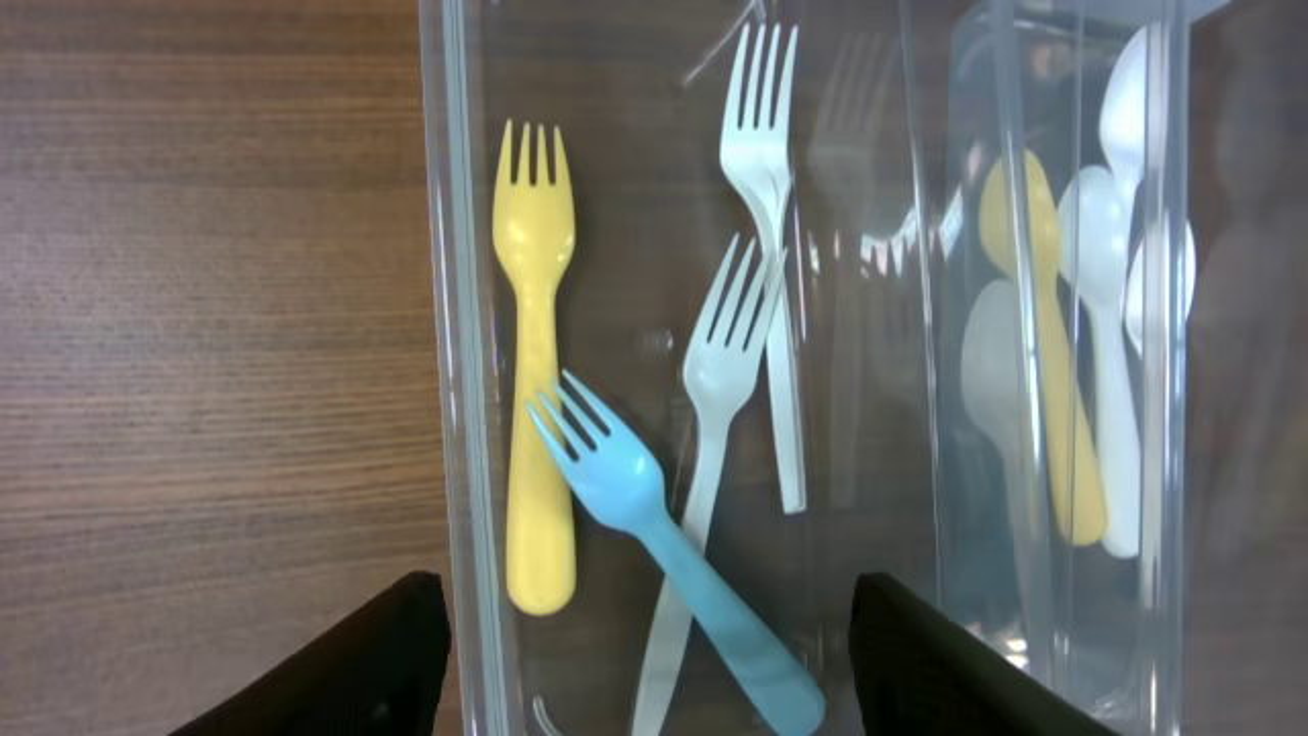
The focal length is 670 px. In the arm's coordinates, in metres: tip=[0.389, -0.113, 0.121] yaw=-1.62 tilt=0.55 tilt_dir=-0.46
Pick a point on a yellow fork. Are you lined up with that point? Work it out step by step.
Yellow fork: at (536, 409)
Where the gripper would land: (560, 491)
Offset right in the picture ≈ -0.009 m
Offset up in the picture ≈ 0.027 m
Picture right, in the arm's axes = (cos(yaw), sin(yaw)) = (cos(-1.62), sin(-1.62)) = (-0.049, -0.999)
Picture up, in the arm's axes = (-sin(yaw), cos(yaw)) = (0.999, -0.049)
Move = offset right × picture right + offset up × picture up = -0.009 × (-0.049, -0.999) + 0.027 × (0.999, -0.049) = (0.027, 0.008) m
Target = tip + move = (0.389, -0.113) + (0.027, 0.008) = (0.416, -0.105) m
Length of the move = √(0.027² + 0.008²) = 0.028 m
Lined up (within 0.02 m)? 0.028 ≥ 0.02, so no
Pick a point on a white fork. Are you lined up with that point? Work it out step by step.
White fork: at (704, 428)
Where the gripper would land: (560, 491)
Offset right in the picture ≈ 0.051 m
Offset up in the picture ≈ 0.021 m
Picture right, in the arm's axes = (cos(yaw), sin(yaw)) = (cos(-1.62), sin(-1.62)) = (-0.049, -0.999)
Picture up, in the arm's axes = (-sin(yaw), cos(yaw)) = (0.999, -0.049)
Move = offset right × picture right + offset up × picture up = 0.051 × (-0.049, -0.999) + 0.021 × (0.999, -0.049) = (0.018, -0.052) m
Target = tip + move = (0.389, -0.113) + (0.018, -0.052) = (0.407, -0.165) m
Length of the move = √(0.018² + (-0.052)²) = 0.055 m
Lined up (within 0.02 m)? 0.055 ≥ 0.02, so no
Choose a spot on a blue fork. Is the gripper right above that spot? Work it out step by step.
Blue fork: at (665, 553)
Where the gripper would land: (560, 491)
Offset right in the picture ≈ 0.033 m
Offset up in the picture ≈ -0.019 m
Picture right, in the arm's axes = (cos(yaw), sin(yaw)) = (cos(-1.62), sin(-1.62)) = (-0.049, -0.999)
Picture up, in the arm's axes = (-sin(yaw), cos(yaw)) = (0.999, -0.049)
Move = offset right × picture right + offset up × picture up = 0.033 × (-0.049, -0.999) + (-0.019) × (0.999, -0.049) = (-0.021, -0.032) m
Target = tip + move = (0.389, -0.113) + (-0.021, -0.032) = (0.368, -0.145) m
Length of the move = √((-0.021)² + (-0.032)²) = 0.038 m
Lined up (within 0.02 m)? 0.038 ≥ 0.02, so no
